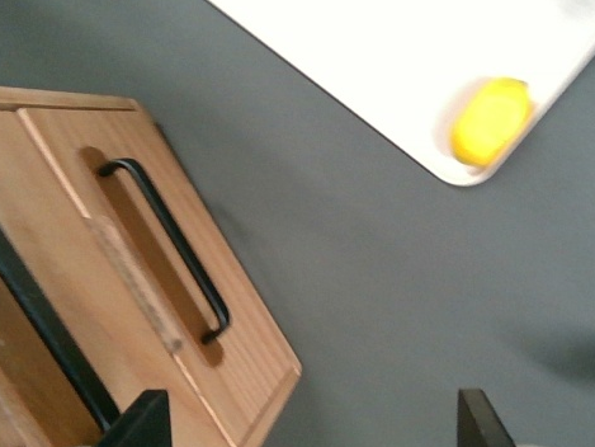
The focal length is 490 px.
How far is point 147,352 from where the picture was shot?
1.192 ft

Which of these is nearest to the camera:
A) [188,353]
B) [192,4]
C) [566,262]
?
[188,353]

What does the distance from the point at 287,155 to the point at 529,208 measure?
239mm

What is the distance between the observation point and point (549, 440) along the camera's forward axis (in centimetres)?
48.0

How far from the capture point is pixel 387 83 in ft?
1.471

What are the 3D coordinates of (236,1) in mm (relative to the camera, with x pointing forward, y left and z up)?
(473, 57, 211)

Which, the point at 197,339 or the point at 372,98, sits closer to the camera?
the point at 197,339

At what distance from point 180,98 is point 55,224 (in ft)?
0.699

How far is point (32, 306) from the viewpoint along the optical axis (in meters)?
0.265

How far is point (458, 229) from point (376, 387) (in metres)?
0.198

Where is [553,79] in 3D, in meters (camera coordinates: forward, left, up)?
(0.406, -0.222, 0.125)

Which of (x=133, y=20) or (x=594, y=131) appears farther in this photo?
(x=133, y=20)

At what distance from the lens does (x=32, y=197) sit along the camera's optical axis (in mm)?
348

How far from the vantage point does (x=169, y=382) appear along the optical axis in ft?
1.198

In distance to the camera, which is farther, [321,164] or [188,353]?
[321,164]

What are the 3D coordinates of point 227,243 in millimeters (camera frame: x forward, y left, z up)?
(538, 74, -21)

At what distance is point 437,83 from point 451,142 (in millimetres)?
61

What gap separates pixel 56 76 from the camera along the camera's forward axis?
553 mm

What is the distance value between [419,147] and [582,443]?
347 millimetres

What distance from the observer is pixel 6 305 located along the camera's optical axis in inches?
11.29

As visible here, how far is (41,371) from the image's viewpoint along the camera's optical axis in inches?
11.13

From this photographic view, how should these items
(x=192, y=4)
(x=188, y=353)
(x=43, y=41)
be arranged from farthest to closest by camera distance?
(x=43, y=41), (x=192, y=4), (x=188, y=353)

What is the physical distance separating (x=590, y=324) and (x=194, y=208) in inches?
16.05
